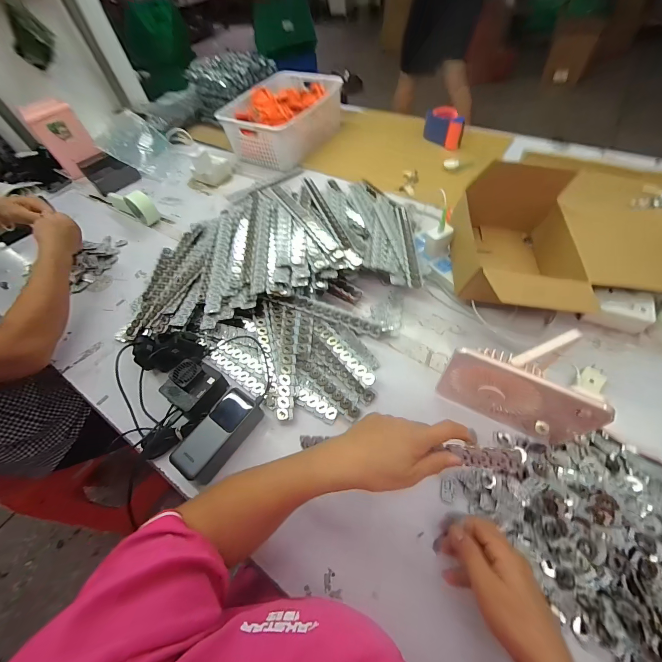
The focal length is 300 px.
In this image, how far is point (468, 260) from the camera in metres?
0.50

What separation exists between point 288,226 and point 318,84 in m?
0.71

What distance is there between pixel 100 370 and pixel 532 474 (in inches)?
28.57

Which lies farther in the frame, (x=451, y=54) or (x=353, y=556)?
(x=451, y=54)

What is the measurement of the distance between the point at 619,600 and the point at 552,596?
0.06 metres

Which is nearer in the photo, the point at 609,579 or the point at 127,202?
the point at 609,579

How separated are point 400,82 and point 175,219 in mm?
2077

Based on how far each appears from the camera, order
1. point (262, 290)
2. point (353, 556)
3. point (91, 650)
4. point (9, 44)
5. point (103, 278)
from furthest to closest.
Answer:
1. point (9, 44)
2. point (103, 278)
3. point (262, 290)
4. point (353, 556)
5. point (91, 650)

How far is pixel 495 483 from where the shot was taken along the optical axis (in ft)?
1.27

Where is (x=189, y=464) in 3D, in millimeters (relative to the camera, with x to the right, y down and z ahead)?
(-192, 181, 402)

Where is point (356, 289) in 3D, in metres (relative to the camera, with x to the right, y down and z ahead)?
(0.050, -0.082, 0.584)

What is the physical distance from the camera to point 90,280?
2.322 ft

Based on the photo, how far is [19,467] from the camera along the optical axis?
2.061 ft

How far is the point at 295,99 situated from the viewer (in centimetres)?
95.1

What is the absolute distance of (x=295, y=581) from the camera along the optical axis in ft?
1.19

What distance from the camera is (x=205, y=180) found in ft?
3.01

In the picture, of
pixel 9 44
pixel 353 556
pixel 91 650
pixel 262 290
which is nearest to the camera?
pixel 91 650

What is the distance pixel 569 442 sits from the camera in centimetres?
41.4

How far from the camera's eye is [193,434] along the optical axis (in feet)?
1.41

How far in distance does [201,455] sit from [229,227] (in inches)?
18.26

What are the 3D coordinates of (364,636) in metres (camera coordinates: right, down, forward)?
(0.026, 0.244, 0.236)

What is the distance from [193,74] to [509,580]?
1.46m
